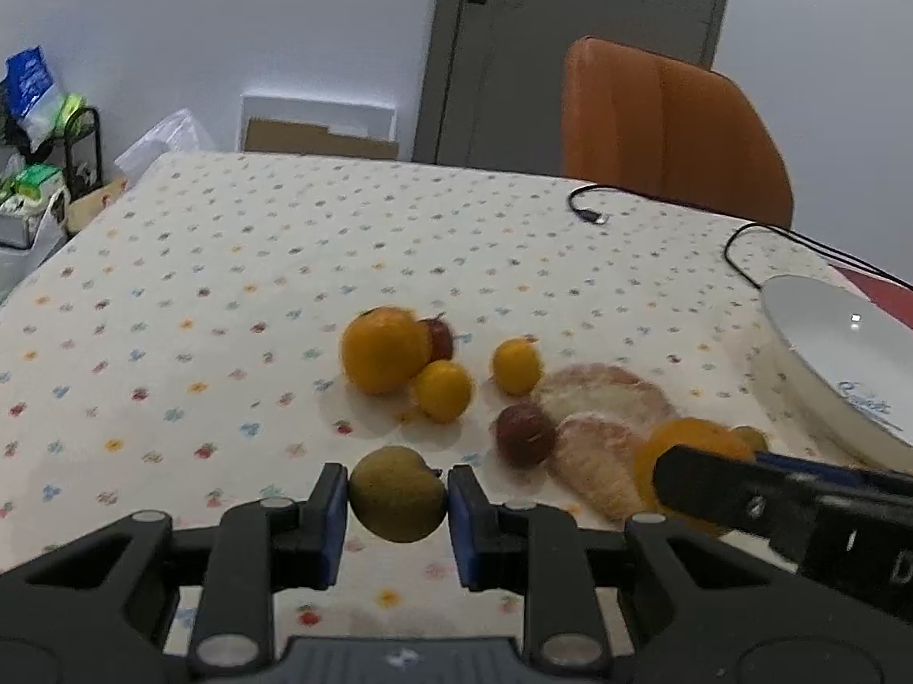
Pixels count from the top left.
Q: Suppose the picture is mirrored left-to-right. Is the peeled pomelo segments then to the left or right of the greenish-brown fruit at (398, 492)? Format: JSON
A: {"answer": "left"}
Q: Keeping the peeled pomelo segments visible while masking the greenish-brown fruit at (398, 492), from which side of the image should a card slide in: right or left? Format: JSON
A: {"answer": "left"}
Q: Does reaching the greenish-brown fruit at (398, 492) with the camera take a longer move than reaching the peeled pomelo segments? Format: JSON
A: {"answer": "no"}
